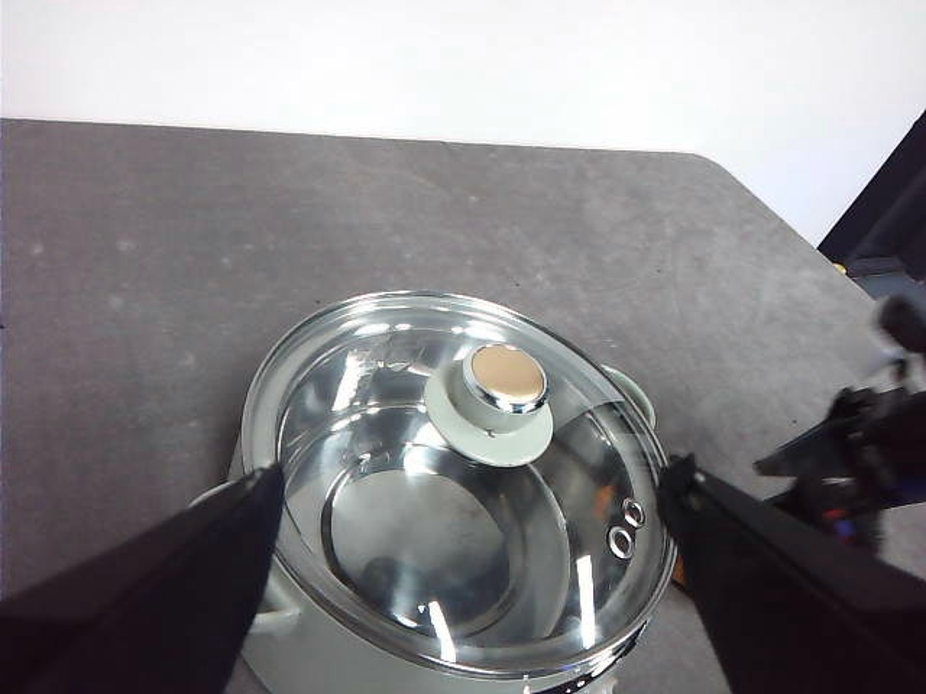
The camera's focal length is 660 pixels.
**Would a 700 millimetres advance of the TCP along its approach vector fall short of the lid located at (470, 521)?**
no

